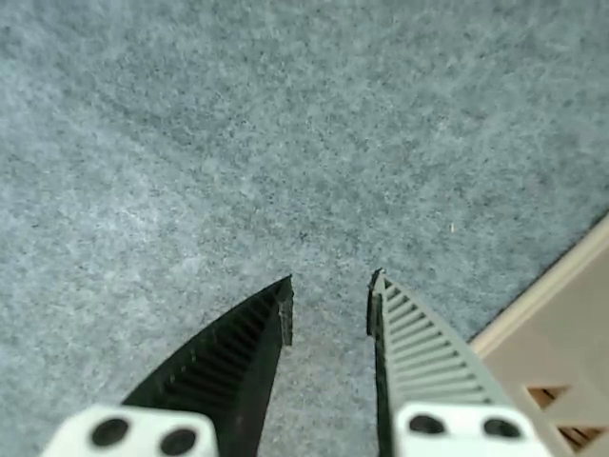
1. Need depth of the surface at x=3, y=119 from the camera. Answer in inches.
Maybe 5.0 in.
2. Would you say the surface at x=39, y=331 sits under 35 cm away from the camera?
Yep
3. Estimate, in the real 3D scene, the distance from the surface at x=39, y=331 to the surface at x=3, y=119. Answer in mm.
approx 71 mm
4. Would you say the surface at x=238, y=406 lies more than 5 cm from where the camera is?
Yep
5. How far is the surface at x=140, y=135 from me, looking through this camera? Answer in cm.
Around 12.8 cm.
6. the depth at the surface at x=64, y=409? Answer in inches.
Estimated at 6.2 in.
